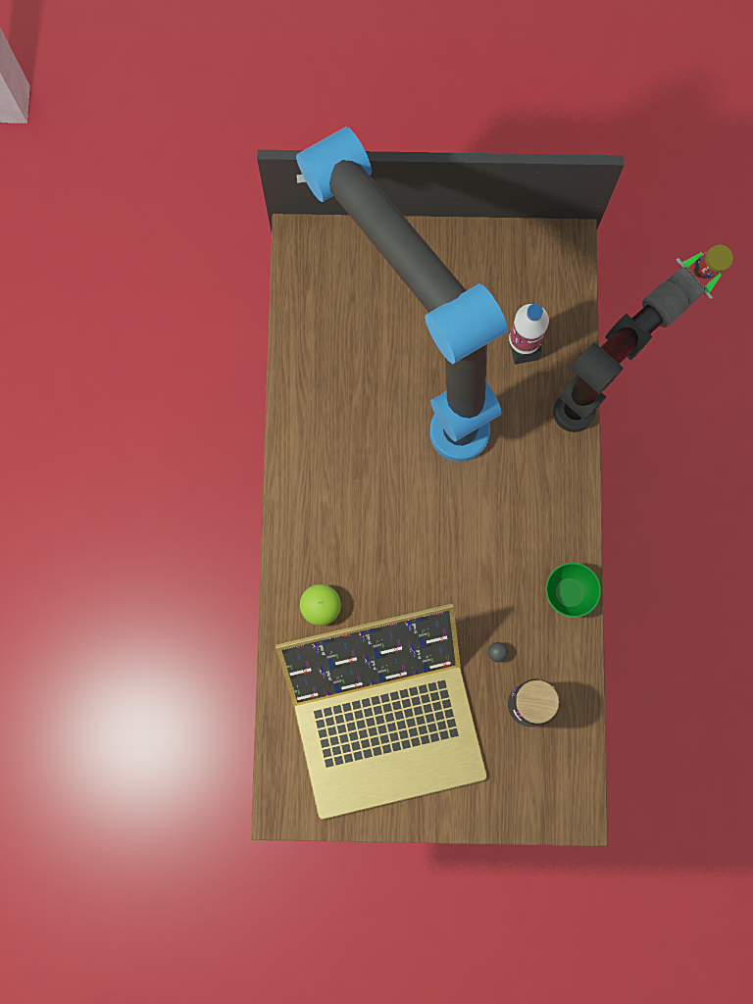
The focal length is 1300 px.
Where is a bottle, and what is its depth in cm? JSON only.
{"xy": [528, 328], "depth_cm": 248.3}
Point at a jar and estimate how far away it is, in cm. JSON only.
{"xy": [533, 703], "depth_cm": 240.9}
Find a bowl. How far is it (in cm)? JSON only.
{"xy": [573, 589], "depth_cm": 258.3}
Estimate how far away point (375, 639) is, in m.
2.417
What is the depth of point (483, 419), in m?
2.431
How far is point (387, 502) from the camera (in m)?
2.621
